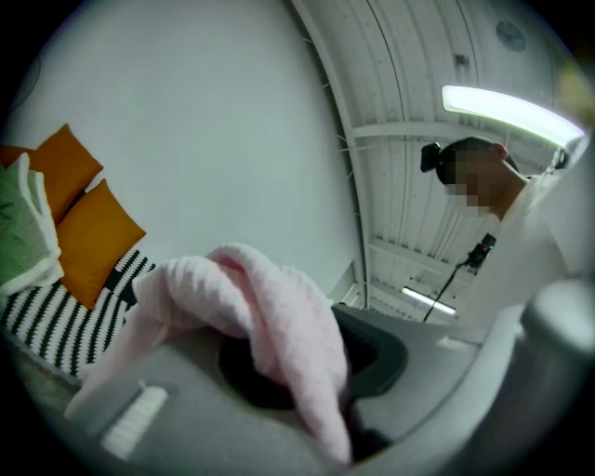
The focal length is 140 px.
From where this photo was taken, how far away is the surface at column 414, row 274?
The surface at column 414, row 274 sits about 257.7 cm away.

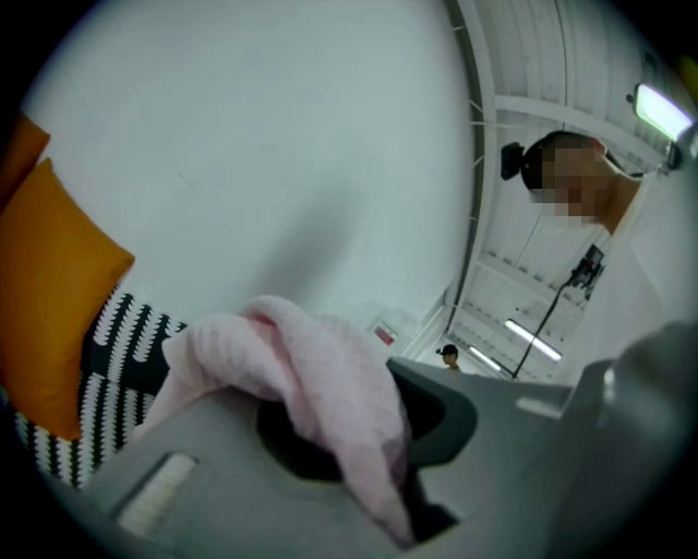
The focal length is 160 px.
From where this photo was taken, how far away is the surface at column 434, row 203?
The surface at column 434, row 203 sits about 105.8 cm away.

